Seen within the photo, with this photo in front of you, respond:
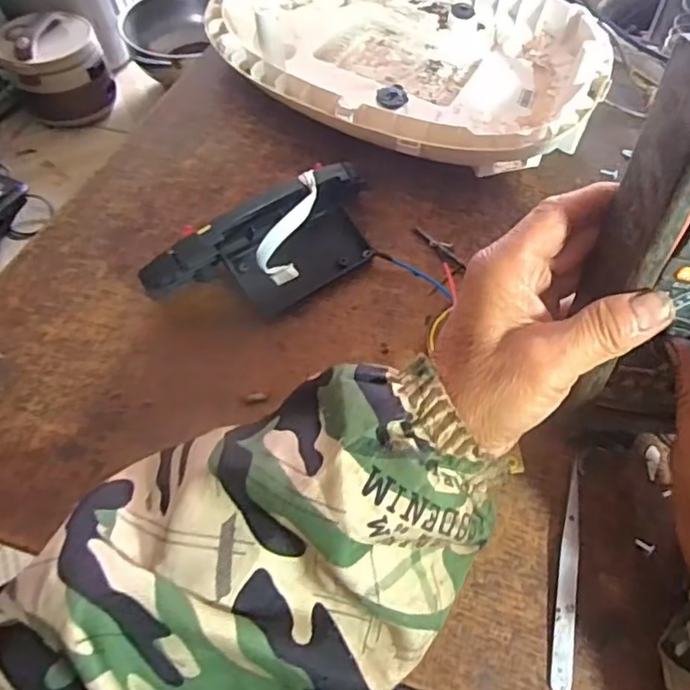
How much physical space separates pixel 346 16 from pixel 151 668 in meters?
0.547

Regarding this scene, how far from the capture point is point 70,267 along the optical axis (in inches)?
18.07

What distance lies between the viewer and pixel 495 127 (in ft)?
1.621

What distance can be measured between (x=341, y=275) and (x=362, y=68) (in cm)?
23.3

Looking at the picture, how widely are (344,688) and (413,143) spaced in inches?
13.30

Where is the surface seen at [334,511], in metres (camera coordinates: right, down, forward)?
(-0.002, 0.065, 0.256)

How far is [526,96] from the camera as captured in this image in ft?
1.676

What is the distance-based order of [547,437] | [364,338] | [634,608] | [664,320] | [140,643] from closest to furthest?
1. [664,320]
2. [140,643]
3. [634,608]
4. [547,437]
5. [364,338]

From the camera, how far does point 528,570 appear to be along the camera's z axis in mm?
350

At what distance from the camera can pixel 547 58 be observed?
53.6 centimetres

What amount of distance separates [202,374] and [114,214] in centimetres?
15.7

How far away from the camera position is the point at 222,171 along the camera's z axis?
50.0 centimetres

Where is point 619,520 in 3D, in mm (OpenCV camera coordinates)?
(166, 105, 358)

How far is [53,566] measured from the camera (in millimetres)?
278

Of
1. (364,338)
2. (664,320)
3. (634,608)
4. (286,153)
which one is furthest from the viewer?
(286,153)

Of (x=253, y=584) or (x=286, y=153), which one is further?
(x=286, y=153)

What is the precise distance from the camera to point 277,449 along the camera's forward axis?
0.942ft

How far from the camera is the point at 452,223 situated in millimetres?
471

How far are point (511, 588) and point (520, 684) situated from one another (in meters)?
0.045

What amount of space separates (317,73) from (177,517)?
0.382 m

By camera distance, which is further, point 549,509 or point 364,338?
point 364,338

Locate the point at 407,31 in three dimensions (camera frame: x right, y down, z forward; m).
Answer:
(0.062, -0.308, 0.568)

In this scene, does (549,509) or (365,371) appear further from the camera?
(549,509)
